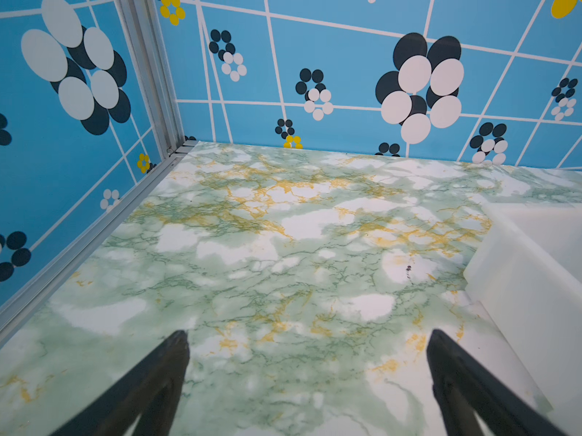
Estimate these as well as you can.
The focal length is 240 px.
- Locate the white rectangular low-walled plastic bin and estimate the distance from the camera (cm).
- (547, 321), 15.9 centimetres
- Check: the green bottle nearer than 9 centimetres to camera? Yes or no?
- This photo doesn't show any green bottle.
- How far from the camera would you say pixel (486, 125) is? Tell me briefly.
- Somewhere near 43.7 centimetres.
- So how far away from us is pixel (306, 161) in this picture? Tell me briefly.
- 42.1 centimetres or so.
